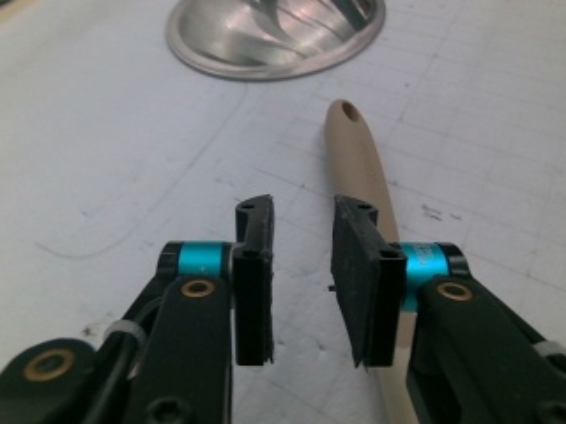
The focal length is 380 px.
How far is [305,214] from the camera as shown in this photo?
169mm

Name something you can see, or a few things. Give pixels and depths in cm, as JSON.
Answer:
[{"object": "handle", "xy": [354, 149], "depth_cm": 17.0}]

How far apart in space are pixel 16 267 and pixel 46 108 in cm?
11.1

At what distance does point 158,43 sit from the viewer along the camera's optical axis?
25.7cm

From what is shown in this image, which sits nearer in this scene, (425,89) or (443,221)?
(443,221)

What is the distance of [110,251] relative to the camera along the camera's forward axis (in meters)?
0.17

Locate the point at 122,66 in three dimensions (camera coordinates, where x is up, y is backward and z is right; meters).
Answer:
(0.096, -0.244, -0.105)

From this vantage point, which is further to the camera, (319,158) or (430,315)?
(319,158)

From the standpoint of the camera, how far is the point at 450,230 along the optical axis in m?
0.16

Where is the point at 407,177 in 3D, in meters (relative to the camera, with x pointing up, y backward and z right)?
(0.016, -0.177, 0.056)

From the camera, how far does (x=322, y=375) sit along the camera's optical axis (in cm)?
13.1

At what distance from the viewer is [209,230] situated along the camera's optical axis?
0.17 meters

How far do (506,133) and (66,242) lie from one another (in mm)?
213

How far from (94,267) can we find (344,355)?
0.11 meters

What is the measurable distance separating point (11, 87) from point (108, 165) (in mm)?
116

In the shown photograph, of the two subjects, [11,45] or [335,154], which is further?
[11,45]

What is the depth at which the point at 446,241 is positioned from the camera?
157 mm

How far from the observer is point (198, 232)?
0.17 meters
